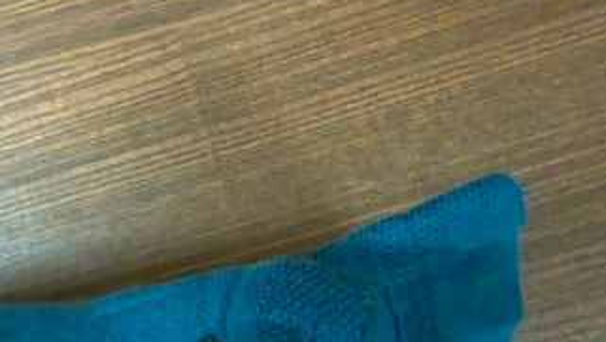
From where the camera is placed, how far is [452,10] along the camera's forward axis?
0.23 meters

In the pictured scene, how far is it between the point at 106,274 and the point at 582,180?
0.549ft

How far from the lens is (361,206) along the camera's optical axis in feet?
0.71

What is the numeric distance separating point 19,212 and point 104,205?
0.105 feet

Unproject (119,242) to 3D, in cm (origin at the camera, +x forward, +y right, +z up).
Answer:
(21.5, -6.5, -2.5)

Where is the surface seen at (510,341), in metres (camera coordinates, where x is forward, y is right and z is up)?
(0.208, 0.067, -0.055)

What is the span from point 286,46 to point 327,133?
1.41 inches

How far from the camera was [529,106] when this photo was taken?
0.22 metres

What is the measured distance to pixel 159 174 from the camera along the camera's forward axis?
0.715 ft

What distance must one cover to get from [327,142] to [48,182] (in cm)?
10.3

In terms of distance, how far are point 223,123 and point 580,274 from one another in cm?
13.1

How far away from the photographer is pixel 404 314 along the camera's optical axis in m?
0.21

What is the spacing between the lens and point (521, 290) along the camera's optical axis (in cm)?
21.1

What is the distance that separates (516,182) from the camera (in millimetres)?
216

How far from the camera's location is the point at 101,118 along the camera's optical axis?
0.22 meters

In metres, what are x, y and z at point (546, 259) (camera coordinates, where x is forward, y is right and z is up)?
(0.213, 0.080, -0.029)

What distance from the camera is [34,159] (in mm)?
219

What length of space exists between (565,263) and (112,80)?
171 millimetres
